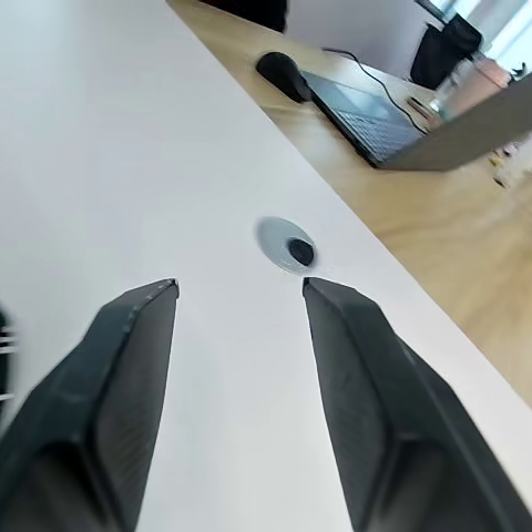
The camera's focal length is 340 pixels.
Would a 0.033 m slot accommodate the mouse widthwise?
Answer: No.
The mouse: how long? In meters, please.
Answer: Around 0.090 m.
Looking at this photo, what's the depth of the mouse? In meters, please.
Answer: Around 0.488 m.
